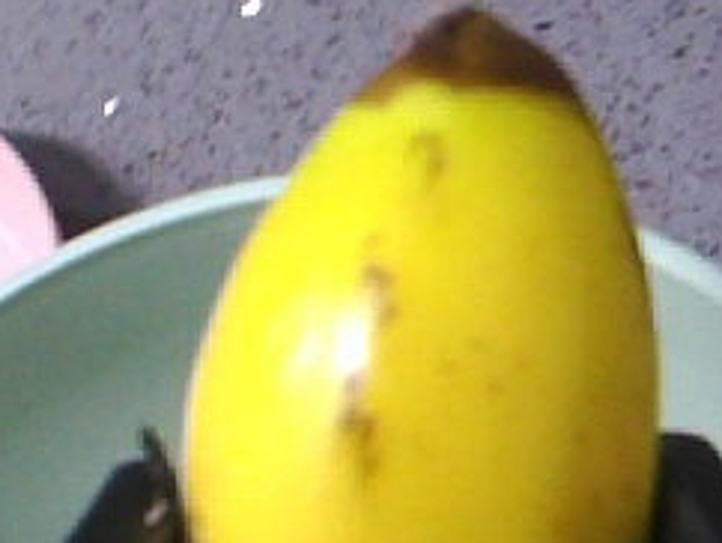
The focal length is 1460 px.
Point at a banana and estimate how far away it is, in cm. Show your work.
Position in the image: (419, 428)
Opposite edges: (186, 449), (654, 475)
Apparent span = √((654 − 186)² + (475 − 449)²) = 469 px
Actual span ≈ 3.3 cm
Distance = focal length × actual span ÷ apparent span = 1460 × 3.3 ÷ 469 = 10.3 cm
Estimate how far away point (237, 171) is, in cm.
34.8
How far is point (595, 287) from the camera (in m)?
0.10
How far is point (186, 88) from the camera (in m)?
0.37
